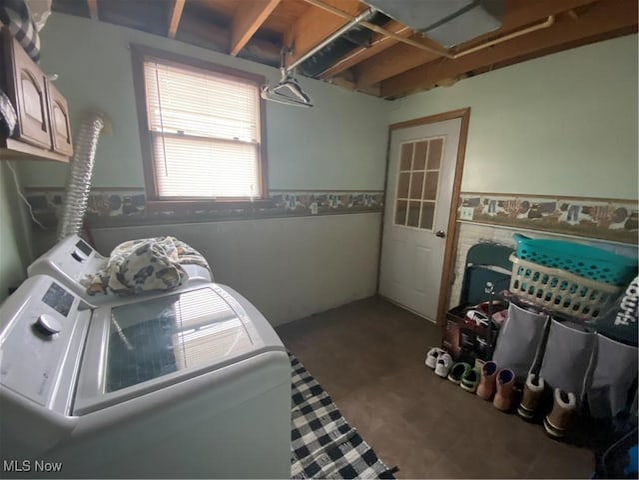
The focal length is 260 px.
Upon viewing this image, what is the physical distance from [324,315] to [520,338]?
5.70 ft

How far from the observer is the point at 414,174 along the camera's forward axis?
2881mm

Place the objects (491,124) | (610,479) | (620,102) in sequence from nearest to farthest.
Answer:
(610,479) < (620,102) < (491,124)

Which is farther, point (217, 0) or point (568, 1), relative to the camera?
point (217, 0)

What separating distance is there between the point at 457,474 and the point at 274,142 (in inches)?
99.0

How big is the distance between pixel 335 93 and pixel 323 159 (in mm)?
652

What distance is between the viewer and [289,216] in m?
2.52

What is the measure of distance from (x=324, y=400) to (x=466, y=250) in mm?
1807

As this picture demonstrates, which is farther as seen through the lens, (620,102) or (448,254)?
(448,254)

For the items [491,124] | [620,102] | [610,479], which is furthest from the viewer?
[491,124]

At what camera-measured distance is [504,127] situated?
84.9 inches

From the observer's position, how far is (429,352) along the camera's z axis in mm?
2162

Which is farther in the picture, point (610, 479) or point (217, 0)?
point (217, 0)

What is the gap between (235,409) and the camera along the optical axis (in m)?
0.73

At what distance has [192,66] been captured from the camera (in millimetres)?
1893

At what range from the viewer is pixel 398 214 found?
311 centimetres

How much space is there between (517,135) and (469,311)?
1.44m

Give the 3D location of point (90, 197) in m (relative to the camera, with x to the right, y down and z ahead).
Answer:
(-1.49, -0.28, 1.72)

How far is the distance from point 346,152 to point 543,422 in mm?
2575

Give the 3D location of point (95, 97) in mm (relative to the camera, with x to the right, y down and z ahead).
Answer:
(-1392, -884, 1646)

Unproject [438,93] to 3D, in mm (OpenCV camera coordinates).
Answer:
(1145, -1404, 2543)

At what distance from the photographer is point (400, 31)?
5.27 feet

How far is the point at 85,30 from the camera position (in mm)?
1575
